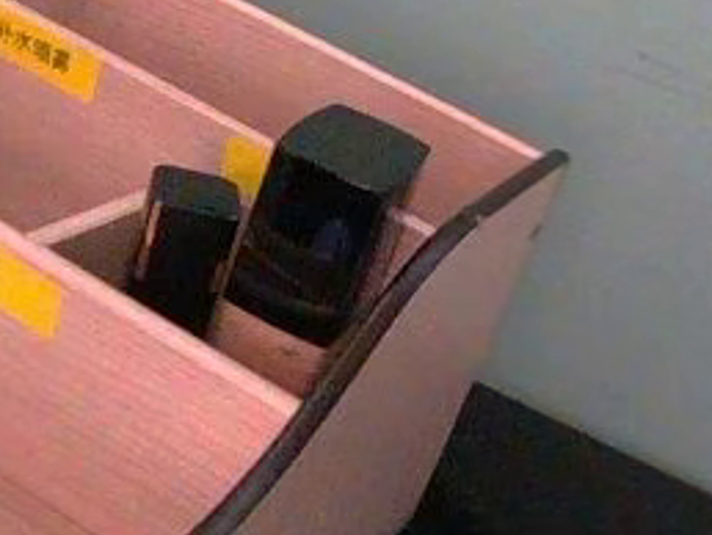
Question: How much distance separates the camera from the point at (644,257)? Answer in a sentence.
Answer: Measured from the camera, the point at (644,257) is 15.9 in away.

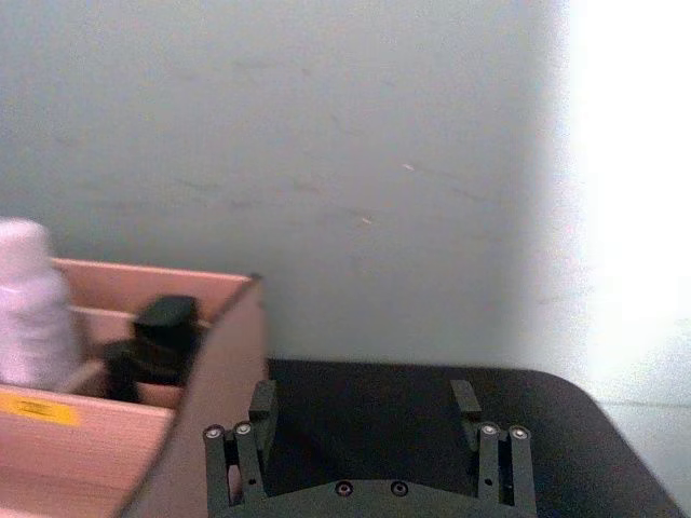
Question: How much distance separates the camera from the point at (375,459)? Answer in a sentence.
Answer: Measured from the camera, the point at (375,459) is 12.8 in away.

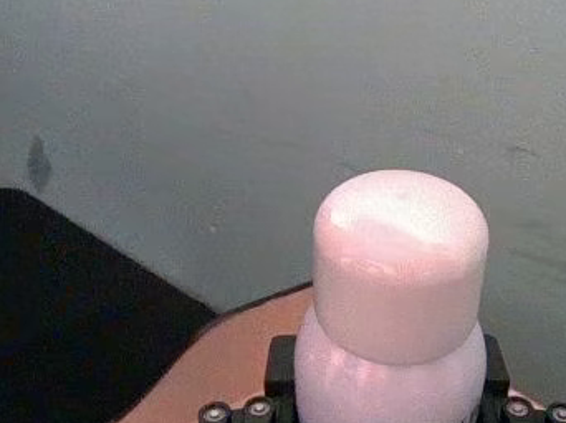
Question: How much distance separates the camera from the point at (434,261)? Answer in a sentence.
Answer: Measured from the camera, the point at (434,261) is 4.4 in away.

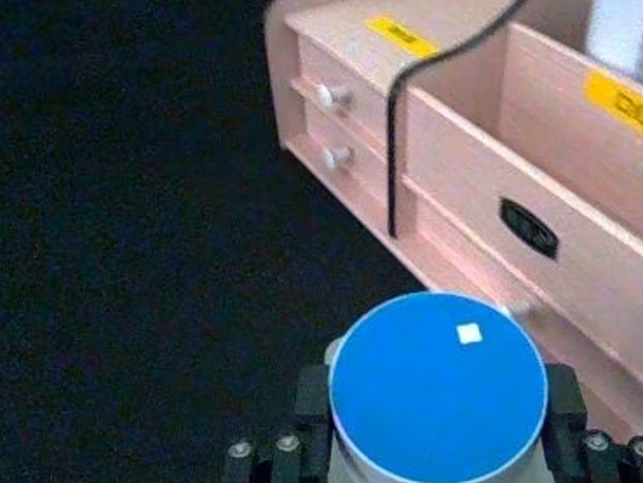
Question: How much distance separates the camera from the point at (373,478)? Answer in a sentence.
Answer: Measured from the camera, the point at (373,478) is 5.5 in away.

